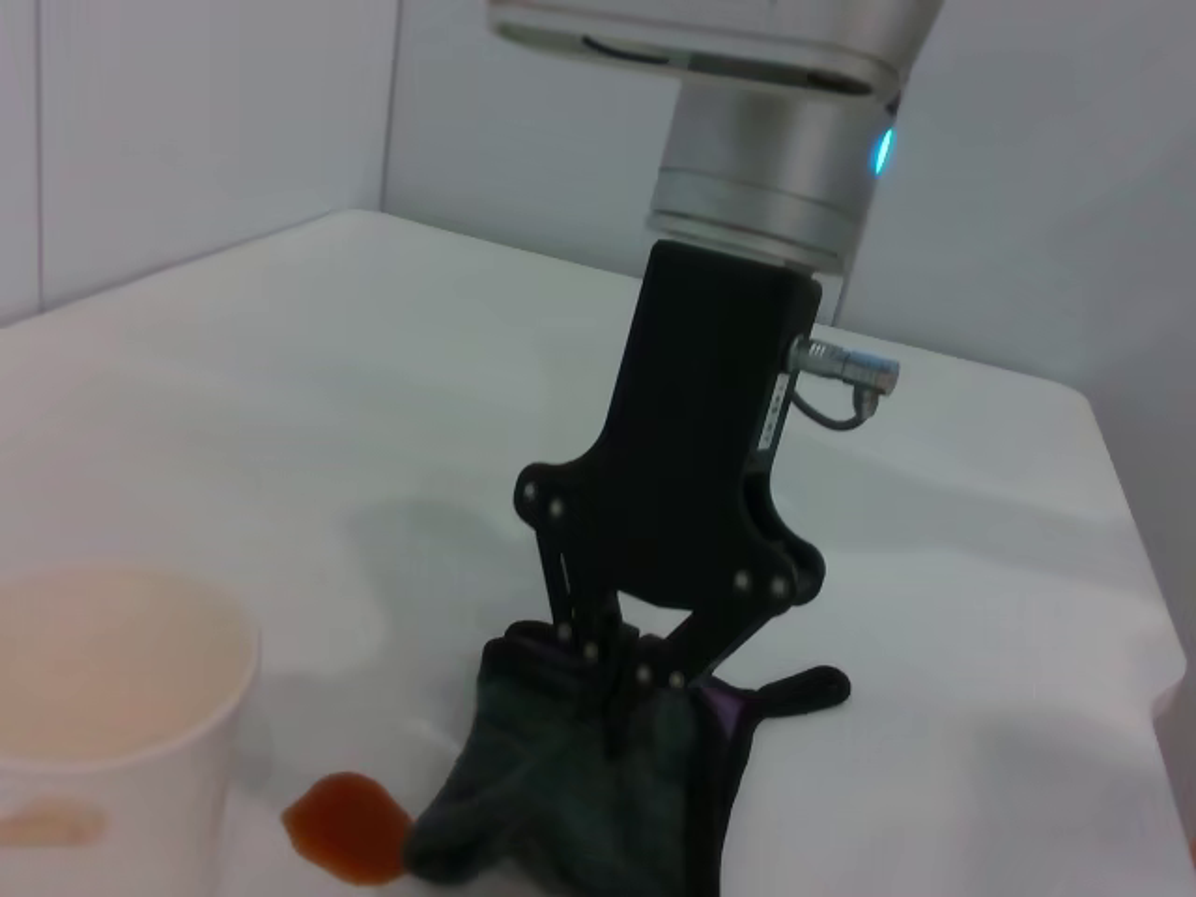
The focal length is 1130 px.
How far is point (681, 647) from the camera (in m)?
0.320
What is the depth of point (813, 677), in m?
0.438
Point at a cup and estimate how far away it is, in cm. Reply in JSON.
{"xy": [103, 701], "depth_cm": 28.0}
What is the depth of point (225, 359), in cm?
61.3
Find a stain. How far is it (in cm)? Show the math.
Pixel: (346, 826)
Edge pixels: (318, 865), (392, 798)
Size in pixels = √((392 - 318)² + (865 - 798)²) = 100 px
Physical size ≈ 3.0 cm
Distance from the camera = focal length · physical size / size in pixels = 1130 · 3.0 / 100 = 33.9 cm
